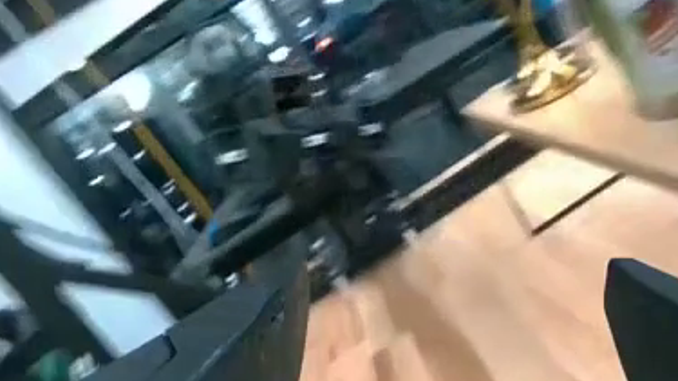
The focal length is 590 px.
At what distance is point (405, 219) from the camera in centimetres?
77.3

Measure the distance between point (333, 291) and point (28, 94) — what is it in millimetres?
3537

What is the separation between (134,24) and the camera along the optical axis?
3.686m

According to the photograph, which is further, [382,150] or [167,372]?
[382,150]

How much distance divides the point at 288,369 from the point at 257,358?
15mm

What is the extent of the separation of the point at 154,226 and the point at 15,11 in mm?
1484

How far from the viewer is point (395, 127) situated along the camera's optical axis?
112.2 cm

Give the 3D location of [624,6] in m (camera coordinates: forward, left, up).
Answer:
(0.231, -0.120, 0.078)

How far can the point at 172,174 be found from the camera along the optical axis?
379.2cm

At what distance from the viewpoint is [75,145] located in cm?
375.6

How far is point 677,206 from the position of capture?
45.1cm

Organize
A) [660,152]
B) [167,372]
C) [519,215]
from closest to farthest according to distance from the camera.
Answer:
[167,372]
[660,152]
[519,215]

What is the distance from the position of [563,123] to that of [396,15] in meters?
3.335

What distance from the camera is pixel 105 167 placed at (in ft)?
12.382

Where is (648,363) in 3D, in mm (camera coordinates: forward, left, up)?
(86, -48, -27)

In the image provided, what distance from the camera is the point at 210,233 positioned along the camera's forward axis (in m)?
1.218

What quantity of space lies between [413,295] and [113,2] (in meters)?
3.581

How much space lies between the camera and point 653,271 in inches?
3.58

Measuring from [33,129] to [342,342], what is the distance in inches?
143.52

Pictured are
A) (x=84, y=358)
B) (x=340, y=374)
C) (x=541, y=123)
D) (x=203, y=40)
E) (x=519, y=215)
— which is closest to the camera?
(x=541, y=123)

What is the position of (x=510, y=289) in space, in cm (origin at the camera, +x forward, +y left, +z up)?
(50.1, -15.2, -8.7)

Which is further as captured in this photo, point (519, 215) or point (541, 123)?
point (519, 215)

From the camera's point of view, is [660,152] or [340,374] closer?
[660,152]
